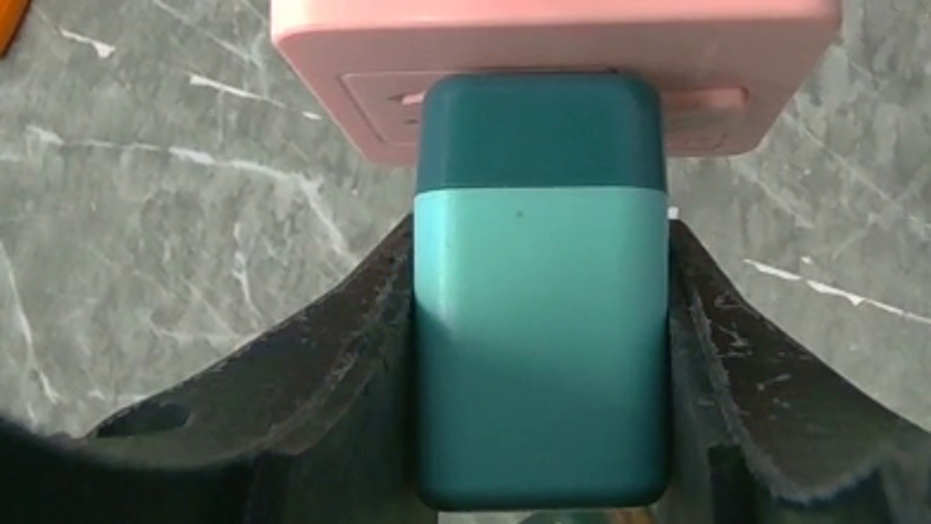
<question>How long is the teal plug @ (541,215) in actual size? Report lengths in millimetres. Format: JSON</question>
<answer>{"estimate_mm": 46}</answer>
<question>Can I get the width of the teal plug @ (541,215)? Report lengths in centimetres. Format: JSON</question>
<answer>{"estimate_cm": 2.7}</answer>
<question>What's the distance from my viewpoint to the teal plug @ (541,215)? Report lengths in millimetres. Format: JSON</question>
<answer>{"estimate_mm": 111}</answer>
